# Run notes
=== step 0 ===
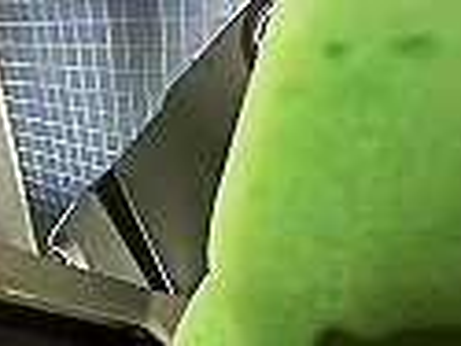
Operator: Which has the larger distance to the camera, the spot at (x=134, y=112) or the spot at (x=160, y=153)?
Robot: Looks like the spot at (x=134, y=112).
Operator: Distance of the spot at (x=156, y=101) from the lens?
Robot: 73.3 centimeters from the camera.
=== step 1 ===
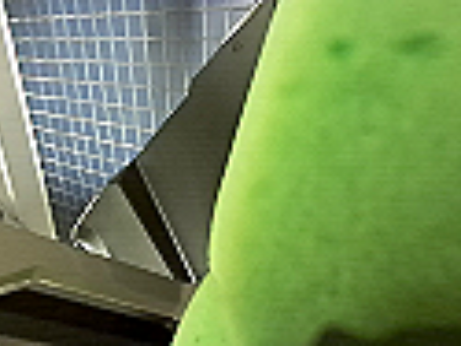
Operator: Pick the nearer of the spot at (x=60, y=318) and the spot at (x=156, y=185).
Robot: That's the spot at (x=60, y=318).
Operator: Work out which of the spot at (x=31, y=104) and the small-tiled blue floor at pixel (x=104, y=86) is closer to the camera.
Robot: The small-tiled blue floor at pixel (x=104, y=86) is nearer.
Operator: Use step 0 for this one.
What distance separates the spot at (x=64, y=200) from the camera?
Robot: Somewhere near 102.6 centimeters.
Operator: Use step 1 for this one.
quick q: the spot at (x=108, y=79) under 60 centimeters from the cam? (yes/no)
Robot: No
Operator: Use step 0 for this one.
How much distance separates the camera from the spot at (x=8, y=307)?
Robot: Its depth is about 23.3 centimeters.
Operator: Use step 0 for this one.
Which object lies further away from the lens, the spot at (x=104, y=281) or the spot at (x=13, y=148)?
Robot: Looks like the spot at (x=13, y=148).
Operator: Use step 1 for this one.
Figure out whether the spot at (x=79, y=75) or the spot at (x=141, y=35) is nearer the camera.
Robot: The spot at (x=141, y=35) is nearer.
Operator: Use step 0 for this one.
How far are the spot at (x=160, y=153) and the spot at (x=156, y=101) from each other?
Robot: Close to 32.9 centimeters.
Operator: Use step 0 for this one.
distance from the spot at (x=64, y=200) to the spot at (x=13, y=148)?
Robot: Roughly 26.0 centimeters.
